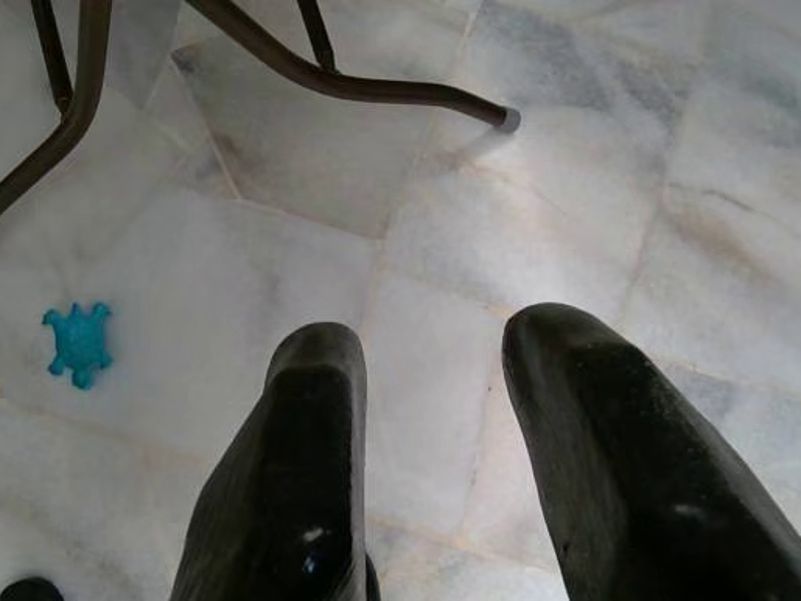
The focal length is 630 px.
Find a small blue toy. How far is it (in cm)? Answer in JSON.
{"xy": [81, 351], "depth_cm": 66.3}
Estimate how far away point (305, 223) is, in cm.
70.3
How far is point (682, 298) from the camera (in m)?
0.689
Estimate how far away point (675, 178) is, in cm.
71.4
